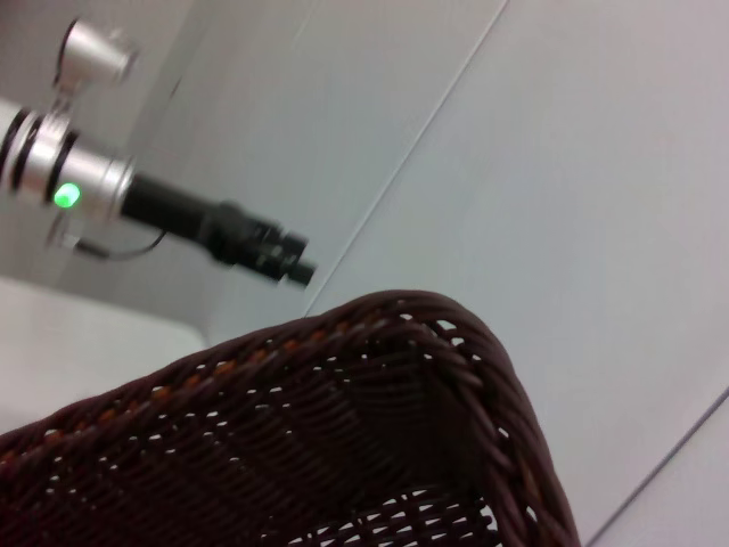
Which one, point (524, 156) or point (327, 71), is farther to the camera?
point (327, 71)

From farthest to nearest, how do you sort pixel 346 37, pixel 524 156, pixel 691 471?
pixel 346 37, pixel 524 156, pixel 691 471

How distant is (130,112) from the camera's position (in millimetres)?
1127

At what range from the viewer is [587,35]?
1.802 ft

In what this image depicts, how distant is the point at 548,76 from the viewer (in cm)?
56.9

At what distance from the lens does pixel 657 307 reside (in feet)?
1.479

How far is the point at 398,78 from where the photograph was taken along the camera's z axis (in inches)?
28.33

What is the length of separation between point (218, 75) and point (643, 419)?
79.8 centimetres

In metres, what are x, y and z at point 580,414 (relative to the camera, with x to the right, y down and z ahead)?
(0.142, 0.095, 0.473)

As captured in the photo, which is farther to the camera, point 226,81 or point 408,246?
point 226,81

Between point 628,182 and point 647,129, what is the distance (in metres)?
0.040

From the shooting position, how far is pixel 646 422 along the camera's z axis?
43.8 centimetres

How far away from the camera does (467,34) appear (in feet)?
2.158

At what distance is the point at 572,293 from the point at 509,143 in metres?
0.153

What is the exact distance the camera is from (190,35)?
43.32 inches

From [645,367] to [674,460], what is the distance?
0.196ft

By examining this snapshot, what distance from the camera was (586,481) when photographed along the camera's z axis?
45.7 centimetres

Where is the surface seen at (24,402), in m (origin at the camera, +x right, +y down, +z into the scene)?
(-0.327, 0.120, 0.655)

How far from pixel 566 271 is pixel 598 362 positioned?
7.3 centimetres

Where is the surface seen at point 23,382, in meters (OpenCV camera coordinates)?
(-0.339, 0.104, 0.676)

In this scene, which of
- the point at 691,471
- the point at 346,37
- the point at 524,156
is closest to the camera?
the point at 691,471

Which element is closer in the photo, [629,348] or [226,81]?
[629,348]

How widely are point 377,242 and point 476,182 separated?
12.5 centimetres
